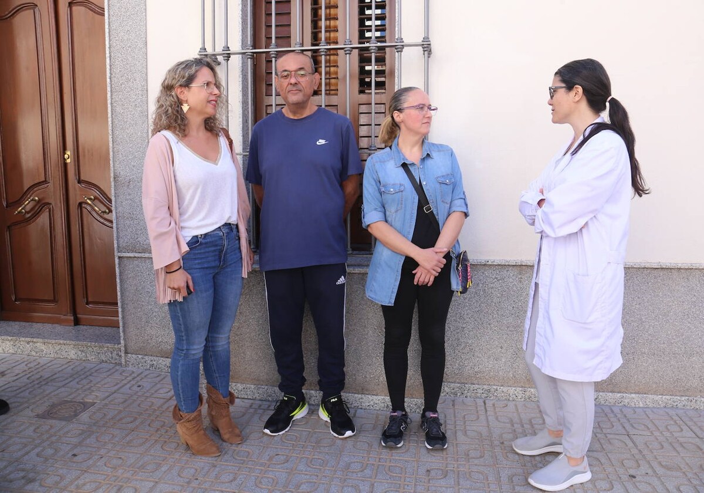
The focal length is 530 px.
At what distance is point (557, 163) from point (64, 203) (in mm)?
4117

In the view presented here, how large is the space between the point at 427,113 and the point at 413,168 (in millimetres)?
308

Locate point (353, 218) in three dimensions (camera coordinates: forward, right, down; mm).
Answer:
(3926, 11, -206)

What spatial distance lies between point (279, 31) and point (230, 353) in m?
2.33

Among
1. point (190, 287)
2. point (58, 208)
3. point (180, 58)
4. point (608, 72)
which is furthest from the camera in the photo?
point (58, 208)

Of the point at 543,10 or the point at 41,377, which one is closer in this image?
the point at 543,10

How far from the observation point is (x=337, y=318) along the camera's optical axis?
3230 millimetres

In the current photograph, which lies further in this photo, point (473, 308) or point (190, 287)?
point (473, 308)

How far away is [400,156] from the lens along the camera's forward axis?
302cm

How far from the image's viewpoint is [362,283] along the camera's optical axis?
358 centimetres

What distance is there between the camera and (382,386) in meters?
3.64

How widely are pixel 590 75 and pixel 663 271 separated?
1619 mm

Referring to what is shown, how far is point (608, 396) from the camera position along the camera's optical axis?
3518mm

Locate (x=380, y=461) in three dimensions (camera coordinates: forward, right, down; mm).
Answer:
(2887, 154, 1167)

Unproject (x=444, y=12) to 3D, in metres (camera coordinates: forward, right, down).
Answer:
(3.44, 0.60, -1.51)

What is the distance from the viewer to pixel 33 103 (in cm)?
469

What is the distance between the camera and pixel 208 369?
3127 millimetres

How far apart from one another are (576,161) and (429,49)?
4.64ft

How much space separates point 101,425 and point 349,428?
5.14 ft

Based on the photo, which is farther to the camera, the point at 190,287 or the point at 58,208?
the point at 58,208

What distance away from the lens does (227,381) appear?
317 centimetres

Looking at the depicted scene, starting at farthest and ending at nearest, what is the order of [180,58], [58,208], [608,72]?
[58,208] → [180,58] → [608,72]

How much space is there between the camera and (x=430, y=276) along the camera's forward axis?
291 cm
